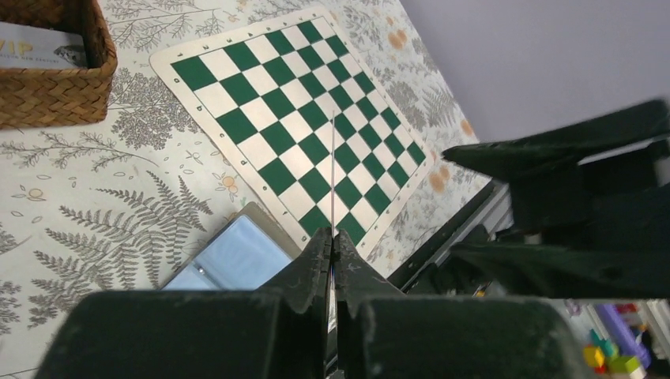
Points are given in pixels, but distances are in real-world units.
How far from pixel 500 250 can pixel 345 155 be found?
0.314 meters

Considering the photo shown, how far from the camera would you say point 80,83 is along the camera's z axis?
0.246m

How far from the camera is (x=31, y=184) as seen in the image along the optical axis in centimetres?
26.2

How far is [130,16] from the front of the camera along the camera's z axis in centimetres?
35.8

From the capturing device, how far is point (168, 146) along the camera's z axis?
1.101ft

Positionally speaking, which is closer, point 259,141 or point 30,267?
point 30,267

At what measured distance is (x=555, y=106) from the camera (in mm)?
660

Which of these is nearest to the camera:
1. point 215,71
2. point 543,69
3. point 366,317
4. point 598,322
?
point 366,317

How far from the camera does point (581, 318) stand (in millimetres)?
757

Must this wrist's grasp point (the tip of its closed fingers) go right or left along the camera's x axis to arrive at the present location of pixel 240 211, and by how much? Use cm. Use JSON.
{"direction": "left", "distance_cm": 9.9}

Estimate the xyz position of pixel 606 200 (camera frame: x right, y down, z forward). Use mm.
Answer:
(164, 5, 205)

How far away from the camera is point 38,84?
22.9 centimetres

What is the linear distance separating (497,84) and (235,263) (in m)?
0.658

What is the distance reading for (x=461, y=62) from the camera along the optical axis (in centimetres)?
74.0

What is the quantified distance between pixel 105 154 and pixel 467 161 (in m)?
0.302

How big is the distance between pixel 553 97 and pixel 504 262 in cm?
60.1

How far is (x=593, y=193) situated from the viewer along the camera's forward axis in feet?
0.725

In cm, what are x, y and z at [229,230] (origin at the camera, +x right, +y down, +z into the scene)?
(-9.6, 3.3, 30.5)

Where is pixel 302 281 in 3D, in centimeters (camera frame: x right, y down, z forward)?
(-0.9, 2.3, 8.7)

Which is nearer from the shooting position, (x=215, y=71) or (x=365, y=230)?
(x=215, y=71)

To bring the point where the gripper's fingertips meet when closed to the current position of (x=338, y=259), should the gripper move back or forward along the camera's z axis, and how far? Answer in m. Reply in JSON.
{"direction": "back", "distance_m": 0.044}

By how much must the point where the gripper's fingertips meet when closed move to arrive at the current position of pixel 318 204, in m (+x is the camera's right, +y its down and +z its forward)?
(-0.021, -0.005, 0.273)

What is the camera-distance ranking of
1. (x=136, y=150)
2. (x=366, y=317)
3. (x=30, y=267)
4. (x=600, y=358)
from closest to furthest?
(x=366, y=317)
(x=30, y=267)
(x=136, y=150)
(x=600, y=358)

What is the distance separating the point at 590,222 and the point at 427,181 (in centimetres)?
37.4

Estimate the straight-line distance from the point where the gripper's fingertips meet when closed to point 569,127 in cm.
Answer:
16.8

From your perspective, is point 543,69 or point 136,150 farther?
point 543,69

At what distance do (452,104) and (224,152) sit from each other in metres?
0.545
